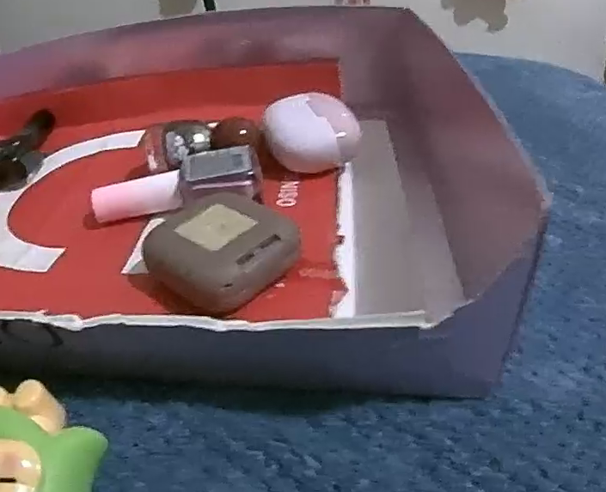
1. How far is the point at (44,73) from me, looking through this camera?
31.5 centimeters
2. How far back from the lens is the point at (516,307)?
13.0 centimeters
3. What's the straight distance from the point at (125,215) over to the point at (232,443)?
12.9 centimeters
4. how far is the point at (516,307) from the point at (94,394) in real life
13.0 centimeters
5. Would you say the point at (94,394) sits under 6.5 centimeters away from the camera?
No
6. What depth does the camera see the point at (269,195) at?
24.4 centimeters
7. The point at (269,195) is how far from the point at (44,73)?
19.5 centimeters
